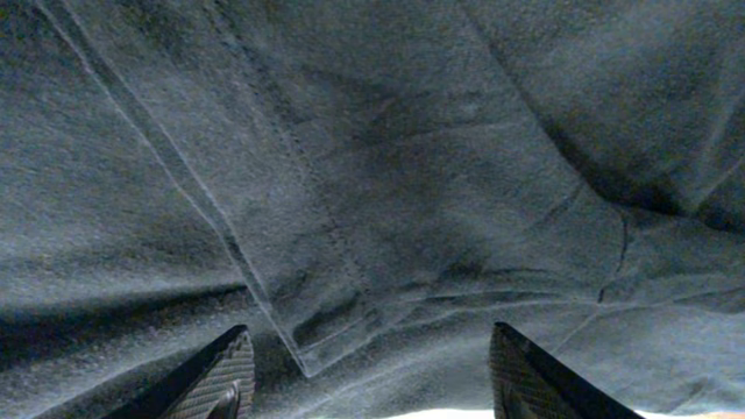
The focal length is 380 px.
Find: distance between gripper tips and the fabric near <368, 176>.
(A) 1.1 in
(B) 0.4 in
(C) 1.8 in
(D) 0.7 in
(C) 1.8 in
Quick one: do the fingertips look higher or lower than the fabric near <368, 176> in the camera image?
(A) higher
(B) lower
(B) lower
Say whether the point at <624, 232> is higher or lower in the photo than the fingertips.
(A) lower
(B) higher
(B) higher
